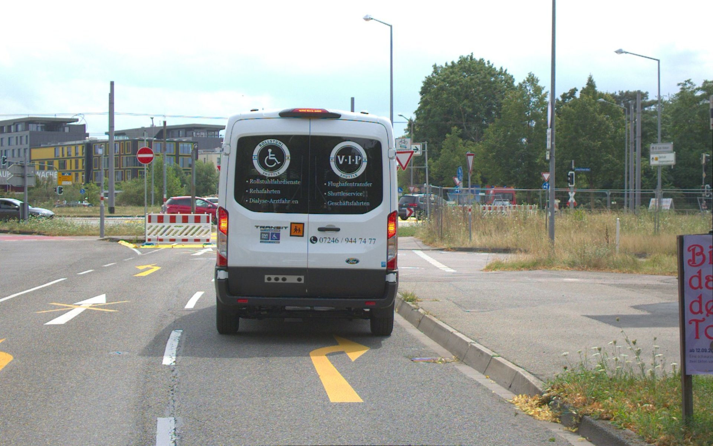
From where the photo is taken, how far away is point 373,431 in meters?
8.60

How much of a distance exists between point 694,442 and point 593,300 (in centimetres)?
1019

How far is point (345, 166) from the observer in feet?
42.9

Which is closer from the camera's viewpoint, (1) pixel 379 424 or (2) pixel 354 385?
(1) pixel 379 424

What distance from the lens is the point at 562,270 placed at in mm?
24997

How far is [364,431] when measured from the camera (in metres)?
8.60

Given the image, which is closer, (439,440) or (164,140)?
(439,440)

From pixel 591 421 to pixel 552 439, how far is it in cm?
28

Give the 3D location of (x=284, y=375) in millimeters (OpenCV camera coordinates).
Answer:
(-615, 1371, 11216)

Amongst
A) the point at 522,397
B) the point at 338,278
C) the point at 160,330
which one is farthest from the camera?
the point at 160,330

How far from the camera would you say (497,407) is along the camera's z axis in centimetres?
972

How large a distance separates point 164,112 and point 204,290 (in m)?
24.9

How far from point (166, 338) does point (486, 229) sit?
2910 centimetres

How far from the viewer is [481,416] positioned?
9329 mm

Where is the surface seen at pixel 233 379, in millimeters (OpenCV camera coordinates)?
(-1036, 1370, 10908)

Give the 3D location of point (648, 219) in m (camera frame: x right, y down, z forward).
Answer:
(10.77, 0.03, 46.58)

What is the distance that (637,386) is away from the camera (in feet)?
30.7

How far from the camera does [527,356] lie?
38.3 feet

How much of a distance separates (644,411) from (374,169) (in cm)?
519

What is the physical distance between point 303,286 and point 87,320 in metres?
3.96

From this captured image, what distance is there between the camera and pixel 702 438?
750 cm

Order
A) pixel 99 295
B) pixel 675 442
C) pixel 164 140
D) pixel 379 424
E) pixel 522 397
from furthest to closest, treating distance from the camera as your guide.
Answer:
pixel 164 140 > pixel 99 295 > pixel 522 397 > pixel 379 424 > pixel 675 442

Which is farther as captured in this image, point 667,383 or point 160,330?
point 160,330
